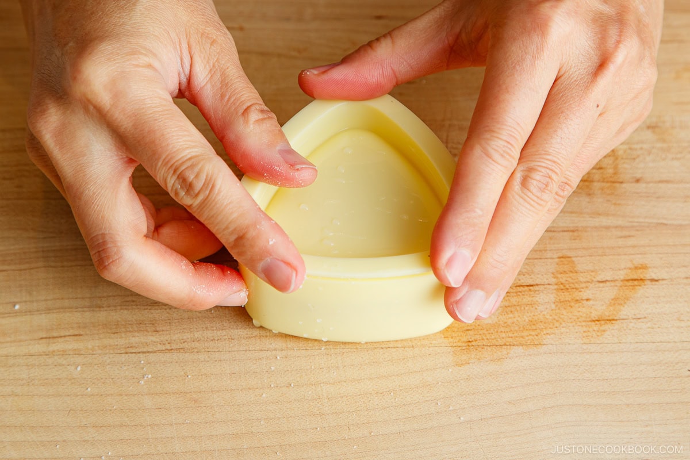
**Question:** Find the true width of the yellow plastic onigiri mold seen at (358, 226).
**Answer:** 0.088 m

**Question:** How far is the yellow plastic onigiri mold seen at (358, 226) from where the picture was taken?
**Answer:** 0.351 m

